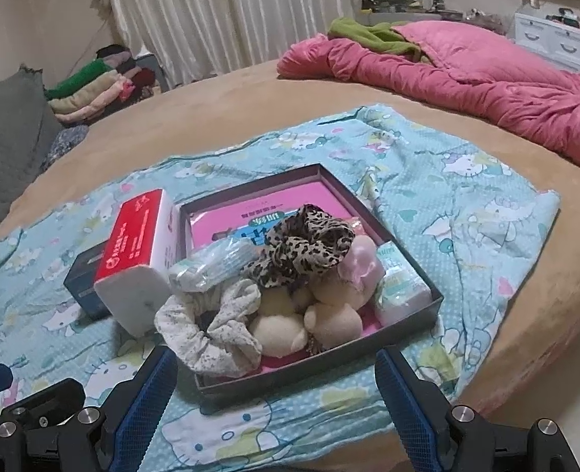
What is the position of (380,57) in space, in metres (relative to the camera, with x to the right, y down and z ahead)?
(0.289, -0.574, 0.866)

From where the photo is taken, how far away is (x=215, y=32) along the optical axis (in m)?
2.384

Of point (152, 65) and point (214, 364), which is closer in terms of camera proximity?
point (214, 364)

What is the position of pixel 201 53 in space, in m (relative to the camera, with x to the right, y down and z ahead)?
(-0.776, -1.675, 2.458)

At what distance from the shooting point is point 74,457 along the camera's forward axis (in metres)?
0.050

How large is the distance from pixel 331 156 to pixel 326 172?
116 millimetres

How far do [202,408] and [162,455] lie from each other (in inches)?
2.34

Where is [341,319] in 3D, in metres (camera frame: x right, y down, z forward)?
(0.041, 0.066, 0.243)

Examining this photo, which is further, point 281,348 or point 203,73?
point 203,73

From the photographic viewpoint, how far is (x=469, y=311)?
0.267 meters

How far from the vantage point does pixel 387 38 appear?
1003 millimetres

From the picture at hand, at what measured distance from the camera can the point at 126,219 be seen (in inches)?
14.39

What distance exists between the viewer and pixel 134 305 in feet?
0.976

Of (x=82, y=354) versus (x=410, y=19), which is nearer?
(x=82, y=354)

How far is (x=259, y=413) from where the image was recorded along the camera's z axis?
0.229 meters

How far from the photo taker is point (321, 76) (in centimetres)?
108.8

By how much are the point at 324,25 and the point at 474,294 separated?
325.4cm

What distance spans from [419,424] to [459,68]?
3.069 ft

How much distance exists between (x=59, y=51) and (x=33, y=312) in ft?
9.218

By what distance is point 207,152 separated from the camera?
69.3 cm

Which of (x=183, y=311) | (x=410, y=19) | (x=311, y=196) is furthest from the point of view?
(x=410, y=19)

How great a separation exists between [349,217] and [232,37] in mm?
2796

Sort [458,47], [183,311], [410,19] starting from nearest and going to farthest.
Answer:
[183,311], [458,47], [410,19]
